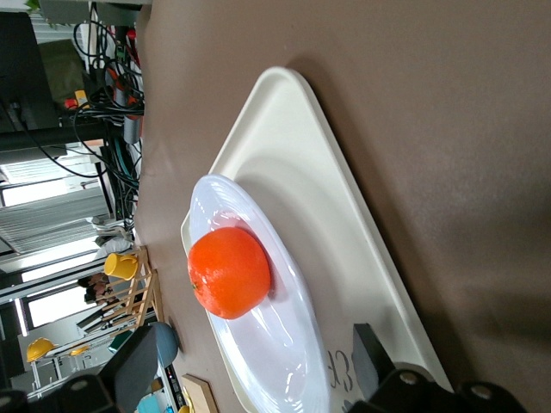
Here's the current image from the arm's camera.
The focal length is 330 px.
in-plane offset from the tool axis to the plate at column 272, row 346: 0.7 cm right; 8.6 cm down
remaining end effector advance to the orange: 8.8 cm
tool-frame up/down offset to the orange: 0.4 cm up
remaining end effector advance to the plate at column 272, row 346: 13.7 cm
